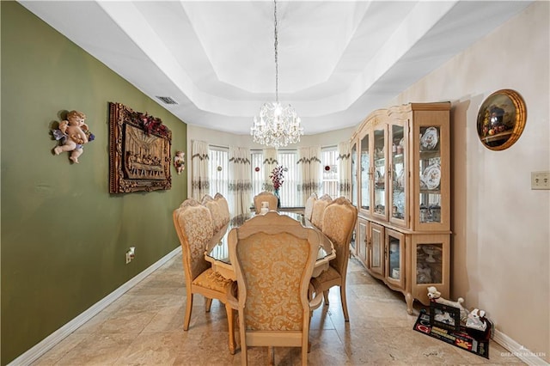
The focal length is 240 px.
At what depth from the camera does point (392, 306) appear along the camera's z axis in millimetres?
2373

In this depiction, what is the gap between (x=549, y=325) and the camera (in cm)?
150

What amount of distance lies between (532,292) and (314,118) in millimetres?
3596

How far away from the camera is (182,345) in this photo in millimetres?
1814

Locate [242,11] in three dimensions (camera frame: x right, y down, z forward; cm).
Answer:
(-31, -167, 229)

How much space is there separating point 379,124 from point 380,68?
0.63 meters

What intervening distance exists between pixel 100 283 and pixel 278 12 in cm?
320

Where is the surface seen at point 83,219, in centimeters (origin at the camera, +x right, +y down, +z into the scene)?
(-175, 33, 216)

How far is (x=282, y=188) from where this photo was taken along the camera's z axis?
558cm

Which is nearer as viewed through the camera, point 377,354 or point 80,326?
point 377,354

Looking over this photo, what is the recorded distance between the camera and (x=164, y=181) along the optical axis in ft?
12.0

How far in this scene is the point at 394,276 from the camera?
2508 millimetres

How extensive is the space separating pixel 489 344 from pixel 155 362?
249 cm

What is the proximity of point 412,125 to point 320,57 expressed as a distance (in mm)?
1608

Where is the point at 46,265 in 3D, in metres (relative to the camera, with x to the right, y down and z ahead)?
(-1.74, 0.63, 1.80)

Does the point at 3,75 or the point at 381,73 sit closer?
the point at 3,75

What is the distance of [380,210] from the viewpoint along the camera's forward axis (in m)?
2.82

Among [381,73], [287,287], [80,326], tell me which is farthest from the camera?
[381,73]

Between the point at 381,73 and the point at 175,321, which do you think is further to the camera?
the point at 381,73

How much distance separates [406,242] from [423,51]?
180 cm

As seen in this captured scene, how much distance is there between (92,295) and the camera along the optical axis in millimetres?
2240

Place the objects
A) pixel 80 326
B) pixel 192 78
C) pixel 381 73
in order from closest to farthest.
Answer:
pixel 80 326, pixel 381 73, pixel 192 78

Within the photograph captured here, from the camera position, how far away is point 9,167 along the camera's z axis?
5.06 ft
